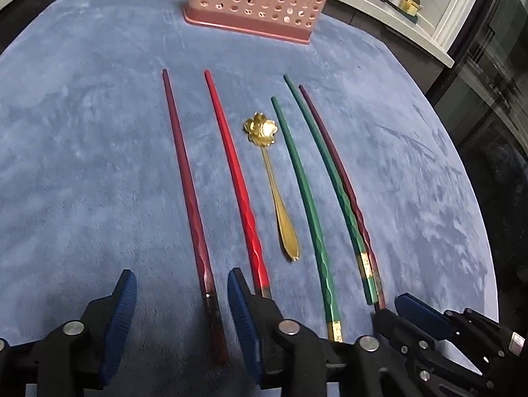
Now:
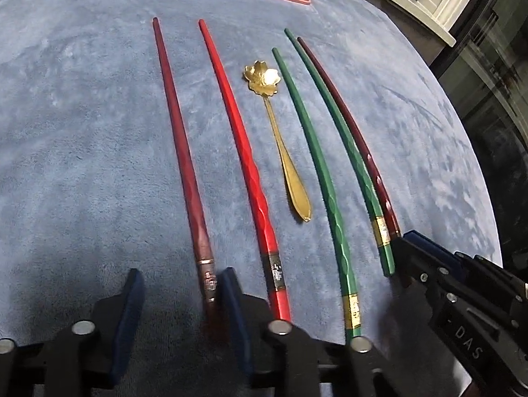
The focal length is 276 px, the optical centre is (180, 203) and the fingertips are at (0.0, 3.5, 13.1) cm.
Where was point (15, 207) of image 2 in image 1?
[46, 246]
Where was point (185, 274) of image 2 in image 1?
[192, 305]
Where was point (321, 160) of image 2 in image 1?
[311, 203]
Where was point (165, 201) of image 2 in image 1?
[175, 245]
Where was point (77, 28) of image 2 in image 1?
[94, 77]
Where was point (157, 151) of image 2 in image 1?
[168, 201]
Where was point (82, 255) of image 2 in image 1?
[105, 289]
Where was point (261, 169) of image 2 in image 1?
[257, 215]
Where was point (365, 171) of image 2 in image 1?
[350, 211]
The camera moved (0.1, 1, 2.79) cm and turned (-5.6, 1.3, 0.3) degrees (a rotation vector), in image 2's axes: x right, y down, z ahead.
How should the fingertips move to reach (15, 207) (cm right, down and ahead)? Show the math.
Match in image 1: (46, 246)
Lens distortion: too large to triangulate
Depth by eye ≈ 12.7 cm
Right of the camera ≈ -8.7 cm
Down from the camera ≈ 0.2 cm
From the fingertips = (right, down, depth) − fingertips = (-8.7, 0.2, 12.7) − (0.0, 3.5, 13.1) = (-8.7, -3.3, -0.4) cm
Is that point where the fingertips would close? no
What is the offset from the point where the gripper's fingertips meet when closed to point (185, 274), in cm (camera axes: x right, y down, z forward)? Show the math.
Match in image 1: (192, 305)
Lens distortion: small
With the camera's turn undone = (192, 305) rotated by (5.6, -1.3, -0.3) degrees = (186, 275)
Parallax in x = 186 − 185 = 1 px, too small to triangulate
Depth by eye ≈ 12.6 cm
Right of the camera = (x − centre x) × depth / focal length = (185 − 180) × 12.6 / 276 = 0.2 cm
Down from the camera = (y − centre y) × depth / focal length = (274 − 203) × 12.6 / 276 = 3.2 cm
From the fingertips = (right, down, depth) − fingertips = (0.2, 3.2, 12.6) − (0.0, 3.5, 13.1) = (0.2, -0.3, -0.5) cm
Is that point where the fingertips would close? yes
